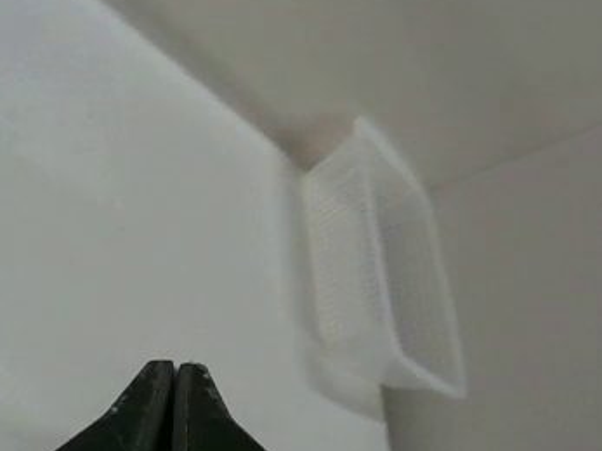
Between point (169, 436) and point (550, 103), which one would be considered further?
point (550, 103)

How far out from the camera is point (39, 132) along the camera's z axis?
21.23 inches

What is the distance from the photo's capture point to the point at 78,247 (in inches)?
20.96

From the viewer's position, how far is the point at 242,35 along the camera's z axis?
0.793 m

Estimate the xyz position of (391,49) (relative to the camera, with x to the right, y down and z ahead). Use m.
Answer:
(0.101, -0.202, 0.841)

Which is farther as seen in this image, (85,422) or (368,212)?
(368,212)

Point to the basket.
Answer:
(391, 285)

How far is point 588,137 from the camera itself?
1006 mm

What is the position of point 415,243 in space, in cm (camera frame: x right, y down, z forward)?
(17.0, 3.1, 106.9)

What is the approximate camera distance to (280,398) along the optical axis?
2.355 ft

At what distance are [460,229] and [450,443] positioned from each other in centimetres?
31.7

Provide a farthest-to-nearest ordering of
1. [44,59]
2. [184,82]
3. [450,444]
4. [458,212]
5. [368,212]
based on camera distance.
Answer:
[458,212] → [450,444] → [368,212] → [184,82] → [44,59]

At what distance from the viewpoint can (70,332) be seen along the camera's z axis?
491mm

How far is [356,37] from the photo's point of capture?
817 millimetres

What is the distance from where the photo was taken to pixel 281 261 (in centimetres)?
83.2

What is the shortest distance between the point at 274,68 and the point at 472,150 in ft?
1.128

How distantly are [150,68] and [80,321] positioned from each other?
32.4 cm

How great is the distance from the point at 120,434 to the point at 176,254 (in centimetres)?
56.0
